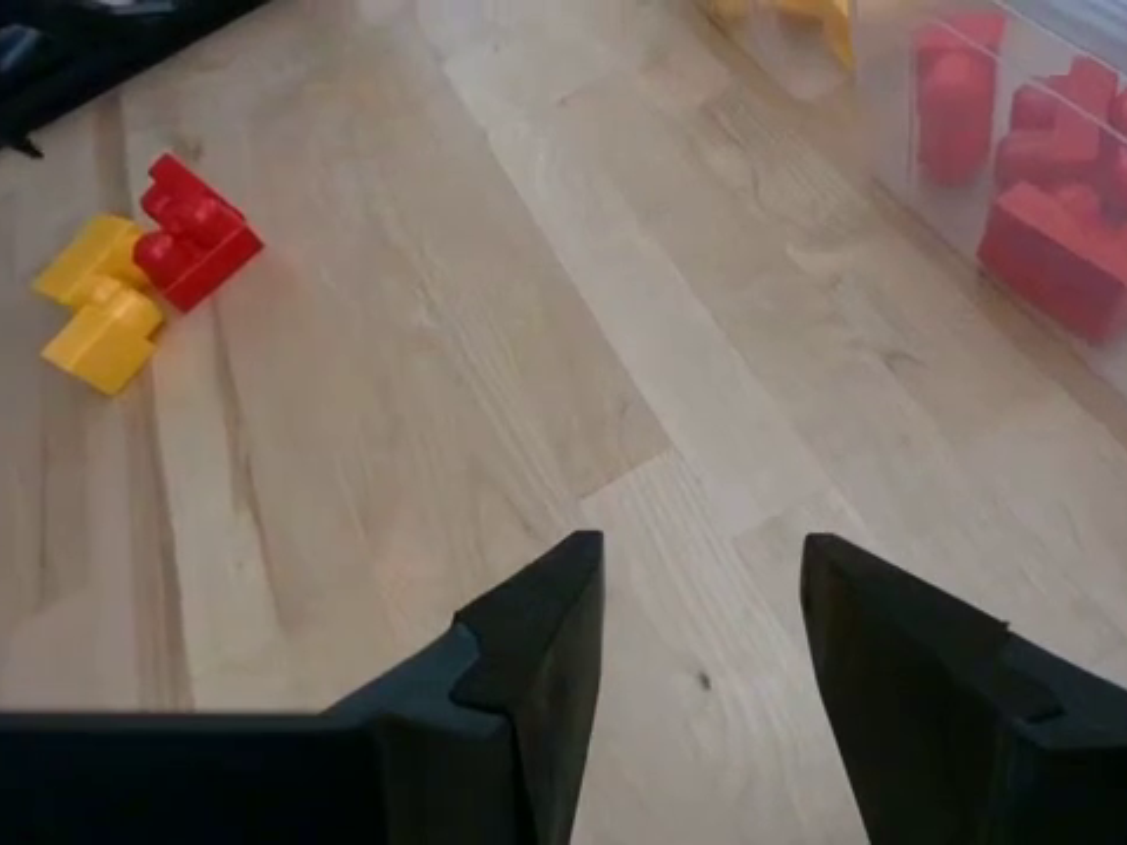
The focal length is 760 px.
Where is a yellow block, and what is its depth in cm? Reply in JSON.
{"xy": [97, 259], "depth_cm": 43.6}
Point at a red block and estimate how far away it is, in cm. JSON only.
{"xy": [200, 247], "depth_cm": 44.3}
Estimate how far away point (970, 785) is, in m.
0.06
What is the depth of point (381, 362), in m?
0.40
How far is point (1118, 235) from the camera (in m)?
0.24
